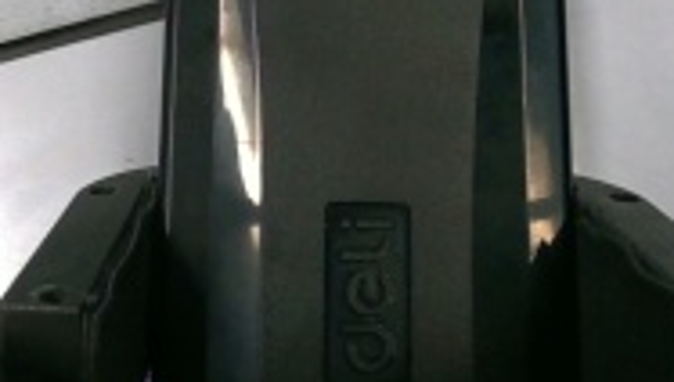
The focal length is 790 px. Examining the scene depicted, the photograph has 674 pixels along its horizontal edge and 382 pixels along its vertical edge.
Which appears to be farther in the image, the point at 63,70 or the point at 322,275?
the point at 63,70

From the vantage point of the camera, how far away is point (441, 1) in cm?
8.4

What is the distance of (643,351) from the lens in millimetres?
71

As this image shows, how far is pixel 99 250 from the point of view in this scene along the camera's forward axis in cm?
7.2

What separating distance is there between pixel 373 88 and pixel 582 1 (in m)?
0.065

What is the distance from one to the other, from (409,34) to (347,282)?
2.7cm

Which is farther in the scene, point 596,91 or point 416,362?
point 596,91

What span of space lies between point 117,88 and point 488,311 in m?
0.072

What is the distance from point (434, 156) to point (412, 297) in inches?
0.58

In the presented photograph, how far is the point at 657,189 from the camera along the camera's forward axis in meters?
0.129

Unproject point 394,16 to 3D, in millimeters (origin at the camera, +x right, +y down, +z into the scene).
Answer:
(6, -19, 83)

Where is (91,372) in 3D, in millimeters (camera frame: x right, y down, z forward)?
(-20, 15, 63)

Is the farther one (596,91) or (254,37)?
(596,91)

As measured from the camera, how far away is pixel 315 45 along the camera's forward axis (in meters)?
0.082

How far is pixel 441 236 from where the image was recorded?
82mm

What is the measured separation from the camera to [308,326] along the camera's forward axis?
0.079m

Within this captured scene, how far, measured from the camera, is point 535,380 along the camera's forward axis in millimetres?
81
